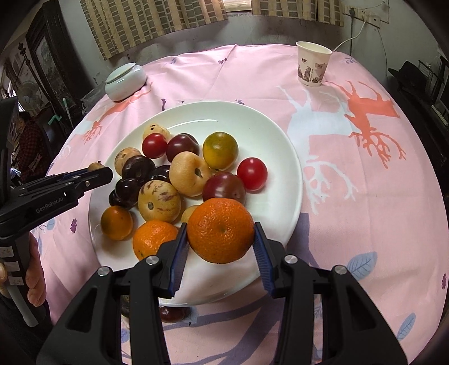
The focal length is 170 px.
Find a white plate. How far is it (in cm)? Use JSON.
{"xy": [276, 207], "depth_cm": 15.3}
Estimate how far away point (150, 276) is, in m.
0.063
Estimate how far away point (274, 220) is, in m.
0.146
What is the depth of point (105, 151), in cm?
28.3
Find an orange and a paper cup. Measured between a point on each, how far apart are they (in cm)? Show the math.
Orange: pixel (220, 227), depth ~ 9.9 cm
Paper cup: pixel (314, 57), depth ~ 21.4 cm
Gap across the image ~ 30.0 cm
Depth gap = 21.4 - 9.9 = 11.5 cm
Straight-line distance = sqrt(gap across the image**2 + depth gap**2) = sqrt(30.0**2 + 11.5**2) = 32.1 cm
